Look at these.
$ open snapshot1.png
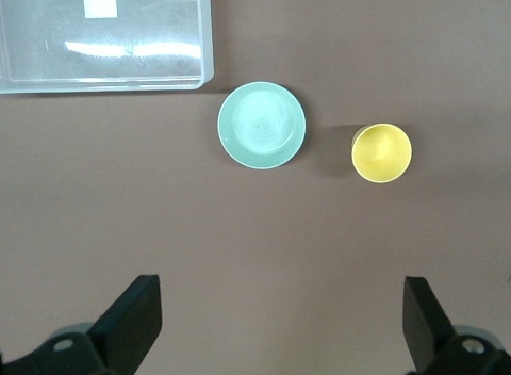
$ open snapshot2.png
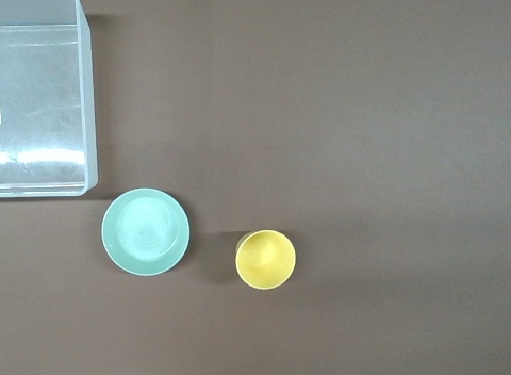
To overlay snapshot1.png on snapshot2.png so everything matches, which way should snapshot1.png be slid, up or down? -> down
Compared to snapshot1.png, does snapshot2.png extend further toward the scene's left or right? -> right
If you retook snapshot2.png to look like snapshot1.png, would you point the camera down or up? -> down
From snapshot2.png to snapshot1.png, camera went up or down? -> down
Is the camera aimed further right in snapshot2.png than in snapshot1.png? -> yes
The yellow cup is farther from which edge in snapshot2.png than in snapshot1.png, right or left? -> right
